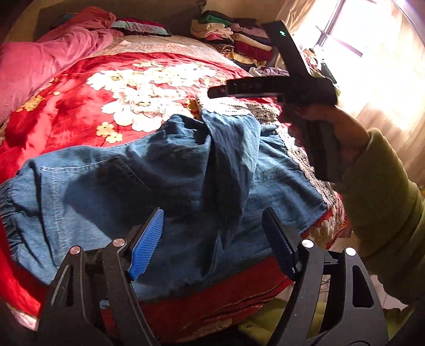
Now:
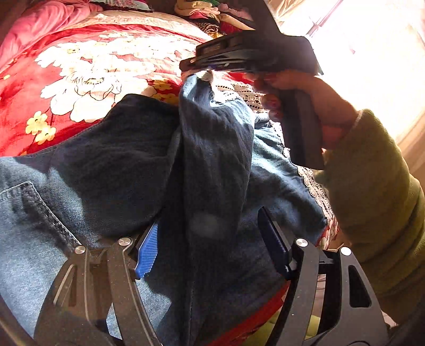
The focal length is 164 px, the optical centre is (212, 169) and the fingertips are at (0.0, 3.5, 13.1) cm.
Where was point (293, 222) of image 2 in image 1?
[292, 200]
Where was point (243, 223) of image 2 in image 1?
[252, 194]
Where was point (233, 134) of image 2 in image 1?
[244, 138]
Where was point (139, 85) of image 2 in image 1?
[177, 107]
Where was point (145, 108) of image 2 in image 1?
[186, 124]
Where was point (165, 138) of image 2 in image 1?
[201, 142]
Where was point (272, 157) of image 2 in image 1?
[277, 156]
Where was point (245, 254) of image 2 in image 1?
[254, 214]
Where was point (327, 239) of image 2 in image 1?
[331, 224]
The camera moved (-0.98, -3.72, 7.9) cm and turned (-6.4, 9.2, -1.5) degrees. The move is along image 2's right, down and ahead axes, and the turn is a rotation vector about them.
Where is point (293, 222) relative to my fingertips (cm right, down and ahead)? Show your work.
Same point in image 1: (292, 200)
Lens distortion: too large to triangulate
Estimated depth: about 16.3 cm
Right of the camera: about 9.2 cm
Down from the camera: about 6.0 cm
Offset = (right, down, depth) - fingertips = (9.2, 6.0, 16.3) - (0.0, 3.5, 13.1) = (9.2, 2.5, 3.2) cm
Between the fingers? no
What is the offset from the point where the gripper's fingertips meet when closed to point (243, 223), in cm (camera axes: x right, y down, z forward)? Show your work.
Same point in image 1: (252, 194)
Lens distortion: small
Without the rotation = (252, 194) rotated by (6.4, -9.2, 1.5) degrees = (224, 176)
Disparity in y = 176 - 223 = -47 px
Pixels from centre = 176 - 169 = 7 px
Depth = (focal length * move down - pixels from centre * move ahead) / disparity = (164 * (-3.72) - 7 * 7.9) / (-47) = (-610.08 - 55.3) / (-47) = -665.38 / (-47) = 14.2 cm
Right of the camera: about 2.9 cm
Down from the camera: about 4.9 cm
Offset = (right, down, depth) - fingertips = (2.9, 4.9, 14.2) - (0.0, 3.5, 13.1) = (2.9, 1.4, 1.1) cm
Between the fingers? maybe
